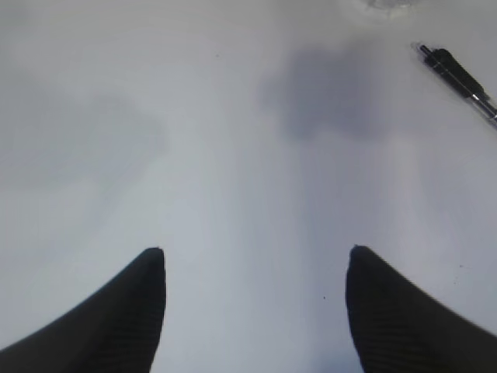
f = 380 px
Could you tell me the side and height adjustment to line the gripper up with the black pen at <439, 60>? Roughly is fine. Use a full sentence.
The lateral and vertical move bringing the gripper in line with the black pen at <439, 60> is 5 inches to the right and 2 inches up.
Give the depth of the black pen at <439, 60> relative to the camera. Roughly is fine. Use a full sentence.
The range from the camera to the black pen at <439, 60> is 11 inches.
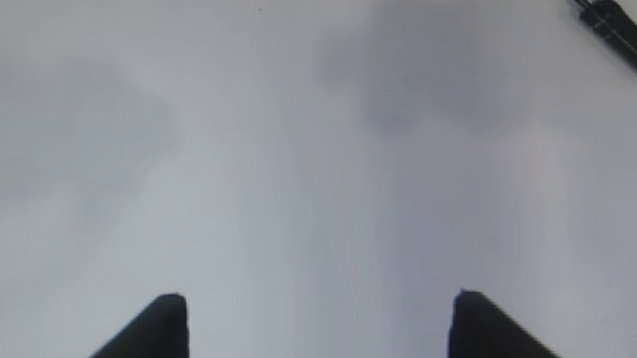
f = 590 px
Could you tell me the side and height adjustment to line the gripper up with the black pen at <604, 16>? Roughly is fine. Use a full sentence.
The lateral and vertical move bringing the gripper in line with the black pen at <604, 16> is 5 inches to the right and 2 inches up.
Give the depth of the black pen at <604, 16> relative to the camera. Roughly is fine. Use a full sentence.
The range from the camera to the black pen at <604, 16> is 11 inches.
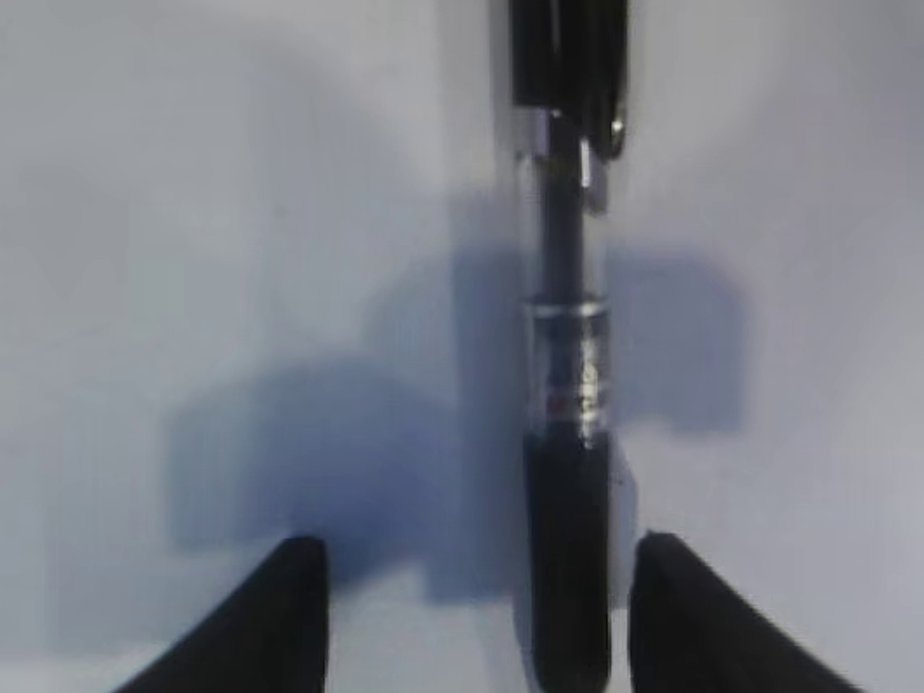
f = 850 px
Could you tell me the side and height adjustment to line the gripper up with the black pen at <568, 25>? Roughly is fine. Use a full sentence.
The lateral and vertical move bringing the gripper in line with the black pen at <568, 25> is 0 inches to the right and 3 inches up.
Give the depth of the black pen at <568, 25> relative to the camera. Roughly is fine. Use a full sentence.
The range from the camera to the black pen at <568, 25> is 4 inches.
